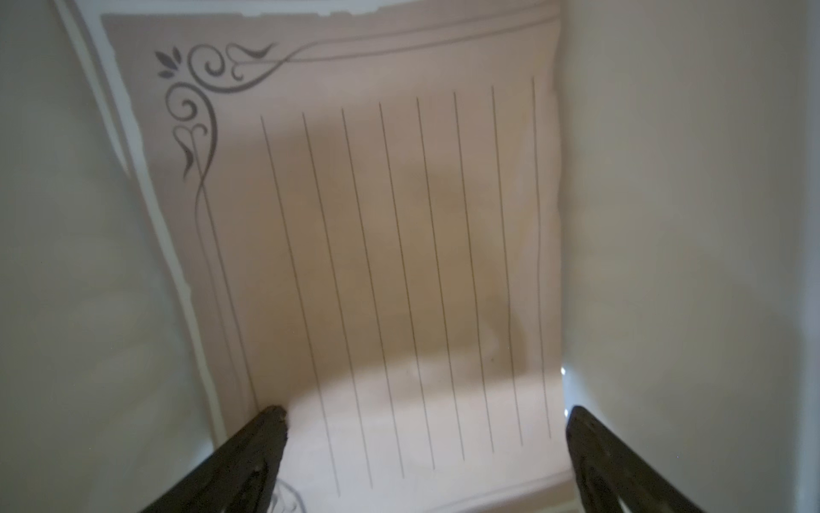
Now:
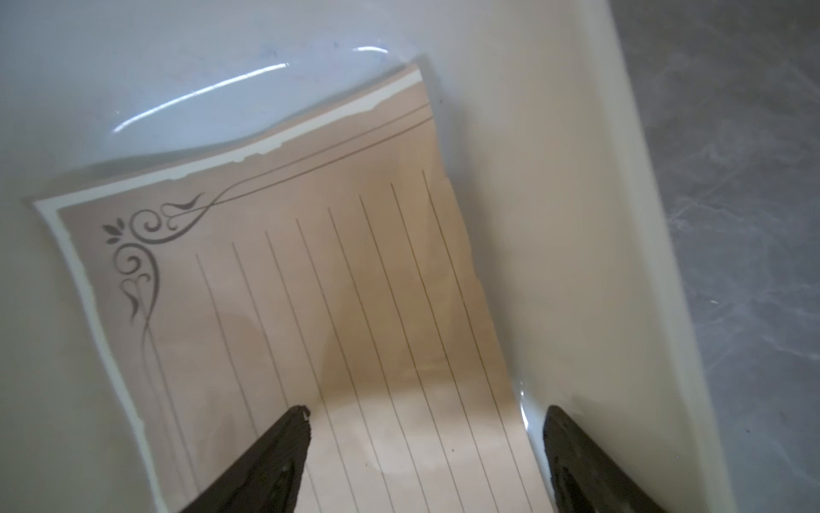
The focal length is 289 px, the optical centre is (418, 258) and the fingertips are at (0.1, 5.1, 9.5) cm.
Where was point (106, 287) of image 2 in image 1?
[155, 130]
